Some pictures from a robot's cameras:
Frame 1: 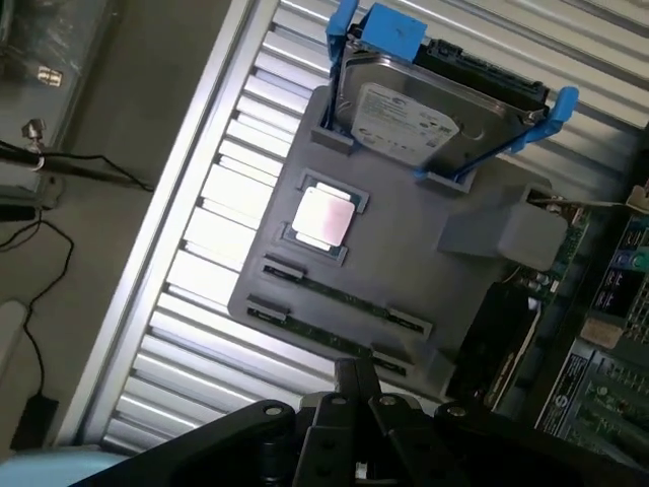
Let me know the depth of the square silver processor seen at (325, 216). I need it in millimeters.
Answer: 319
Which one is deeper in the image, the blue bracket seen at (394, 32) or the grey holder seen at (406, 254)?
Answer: grey holder
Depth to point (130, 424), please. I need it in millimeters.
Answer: 348
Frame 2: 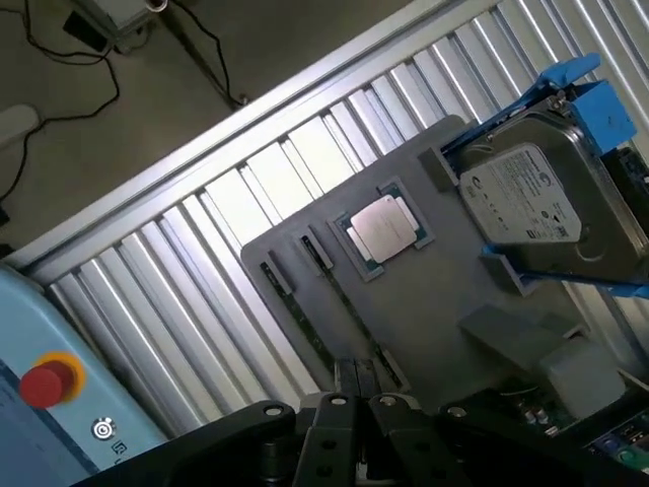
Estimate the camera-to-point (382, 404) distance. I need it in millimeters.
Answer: 109
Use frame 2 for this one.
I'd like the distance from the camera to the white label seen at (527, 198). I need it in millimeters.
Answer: 228
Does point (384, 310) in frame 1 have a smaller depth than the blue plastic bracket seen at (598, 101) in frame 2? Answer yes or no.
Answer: no
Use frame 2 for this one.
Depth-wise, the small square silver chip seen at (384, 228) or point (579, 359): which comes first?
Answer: point (579, 359)
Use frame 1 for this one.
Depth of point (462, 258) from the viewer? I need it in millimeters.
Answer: 333
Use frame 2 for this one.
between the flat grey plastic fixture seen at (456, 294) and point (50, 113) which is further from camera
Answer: point (50, 113)
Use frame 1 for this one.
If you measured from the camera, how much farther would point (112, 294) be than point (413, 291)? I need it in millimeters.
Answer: 902
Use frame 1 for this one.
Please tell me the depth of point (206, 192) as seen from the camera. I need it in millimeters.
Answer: 340
